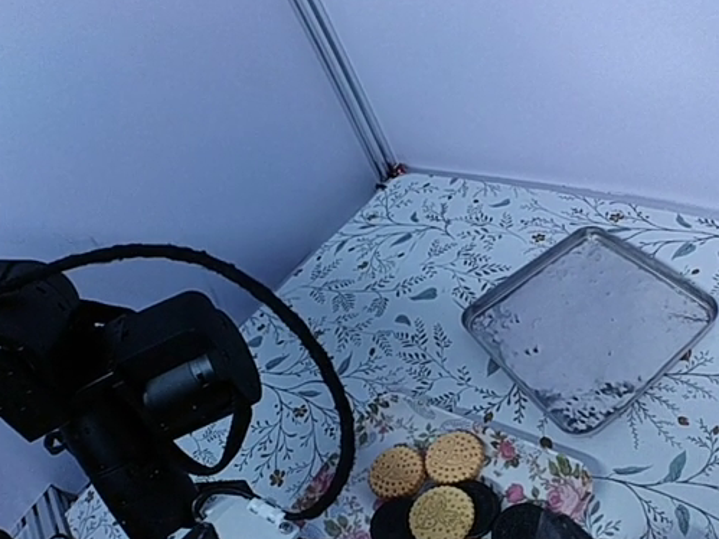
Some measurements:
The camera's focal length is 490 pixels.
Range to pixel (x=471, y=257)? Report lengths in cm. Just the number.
54.7

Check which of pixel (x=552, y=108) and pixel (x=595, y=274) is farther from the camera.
pixel (x=552, y=108)

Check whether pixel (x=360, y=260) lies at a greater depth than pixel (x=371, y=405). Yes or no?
yes

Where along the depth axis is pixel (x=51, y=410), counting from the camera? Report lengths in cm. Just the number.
20.2

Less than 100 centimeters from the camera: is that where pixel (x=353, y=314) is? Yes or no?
yes

